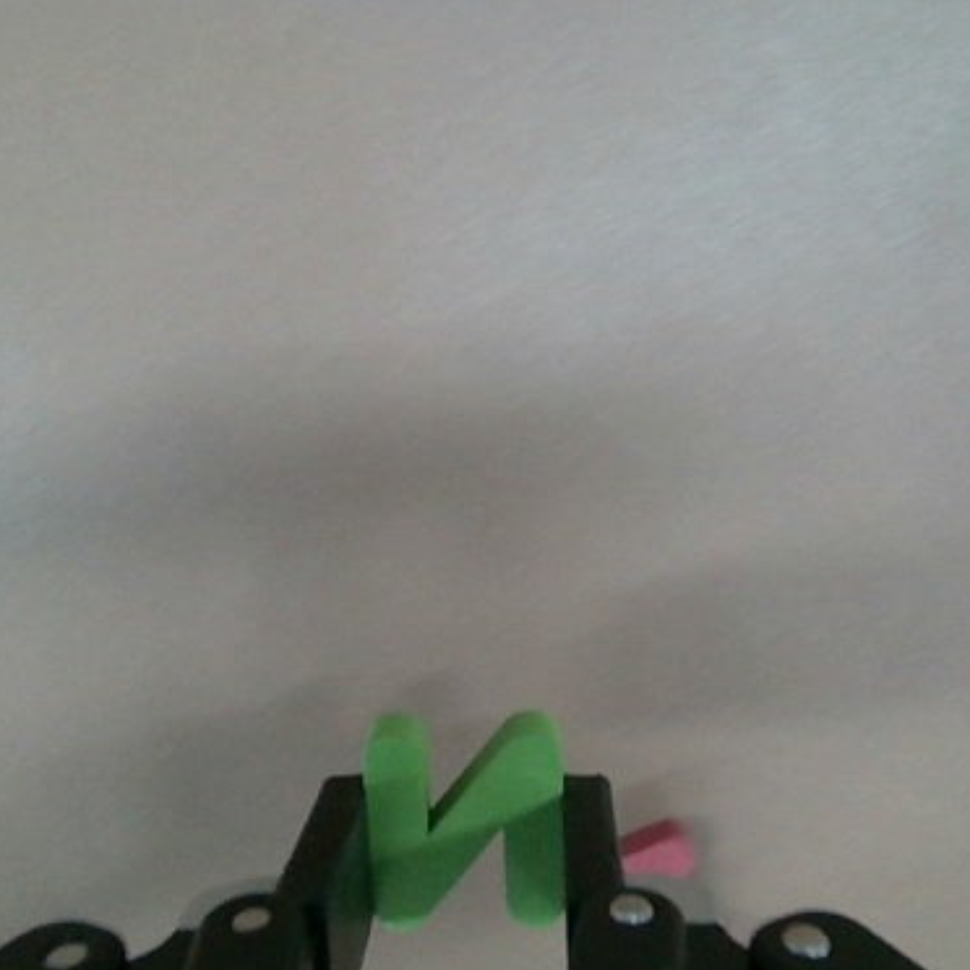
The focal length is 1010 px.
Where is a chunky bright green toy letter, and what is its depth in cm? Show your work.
Pixel: (507, 793)
Edges: (369, 821), (559, 818)
Size in the image = √((559 − 369)² + (821 − 818)²) = 190 px
Physical size ≈ 2.7 cm
Depth = focal length × physical size / size in the image = 1010 × 2.7 / 190 = 14.4 cm
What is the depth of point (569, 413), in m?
0.202
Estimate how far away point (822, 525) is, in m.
0.203
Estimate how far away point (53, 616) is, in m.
0.211
